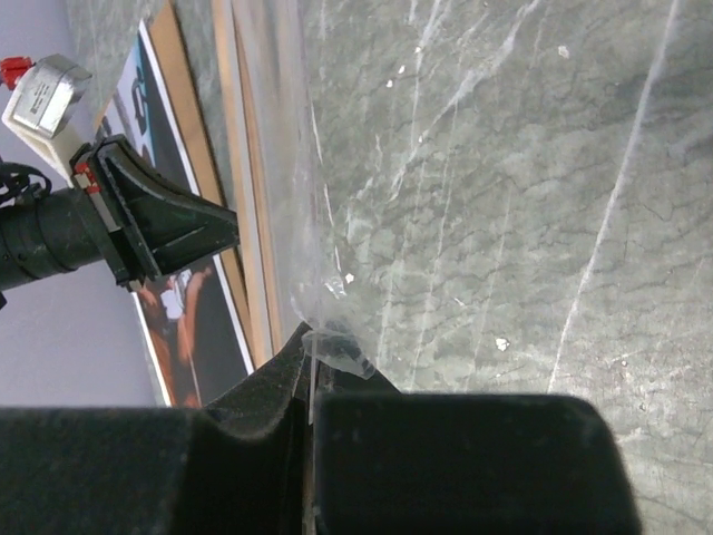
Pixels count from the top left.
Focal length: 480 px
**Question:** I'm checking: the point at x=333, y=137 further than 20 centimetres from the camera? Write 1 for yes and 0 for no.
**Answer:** 1

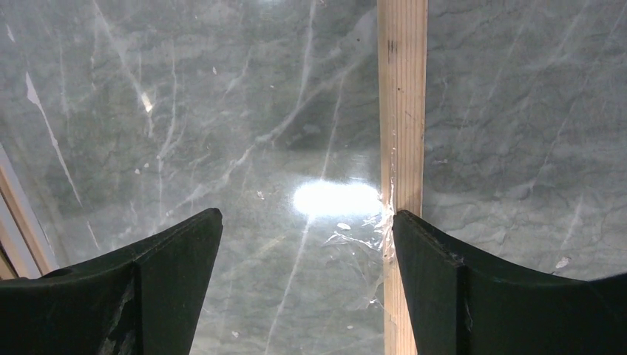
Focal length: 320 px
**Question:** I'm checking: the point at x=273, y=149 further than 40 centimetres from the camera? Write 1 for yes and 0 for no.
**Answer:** 0

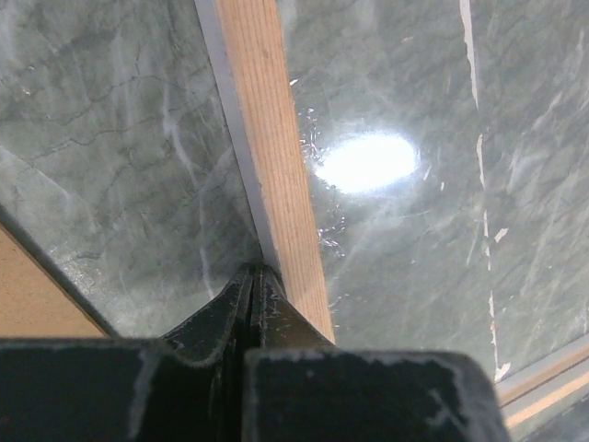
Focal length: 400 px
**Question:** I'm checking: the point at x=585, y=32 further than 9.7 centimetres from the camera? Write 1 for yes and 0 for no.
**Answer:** 1

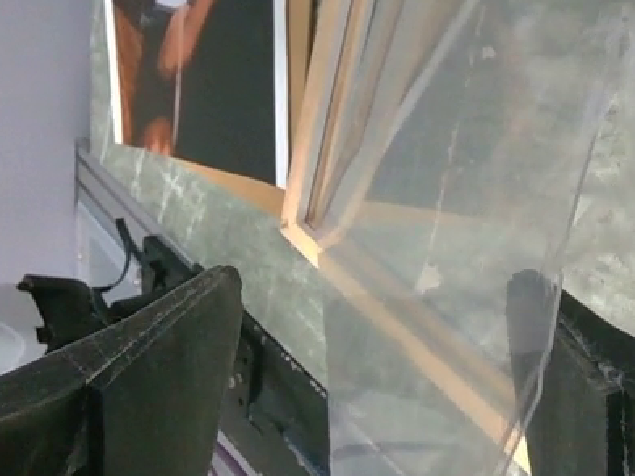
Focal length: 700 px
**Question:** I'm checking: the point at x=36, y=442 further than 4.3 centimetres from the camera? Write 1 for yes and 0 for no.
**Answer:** 1

